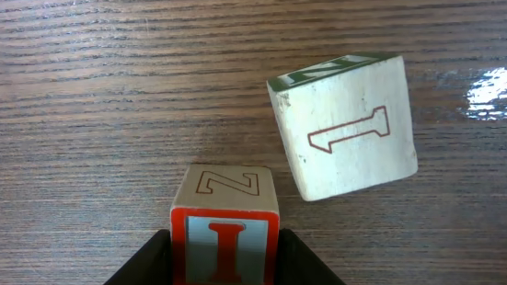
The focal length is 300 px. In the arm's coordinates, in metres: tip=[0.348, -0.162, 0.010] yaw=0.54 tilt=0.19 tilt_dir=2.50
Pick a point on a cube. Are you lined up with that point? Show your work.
Cube: at (339, 100)
Going straight down, the gripper lands at: (224, 245)
Gap right in the picture: about 0.027 m
Gap up in the picture: about 0.049 m
Picture right, in the arm's axes = (cos(yaw), sin(yaw)) = (cos(0.54), sin(0.54)) = (0.858, 0.514)
Picture up, in the arm's axes = (-sin(yaw), cos(yaw)) = (-0.514, 0.858)
Move = gap right * picture right + gap up * picture up = 0.027 * (0.858, 0.514) + 0.049 * (-0.514, 0.858) = (-0.002, 0.056) m
Target = tip + move = (0.348, -0.162) + (-0.002, 0.056) = (0.346, -0.106) m
Length of the move = sqrt((-0.002)^2 + 0.056^2) = 0.056 m
Lined up (within 0.02 m)? 0.056 >= 0.02, so no
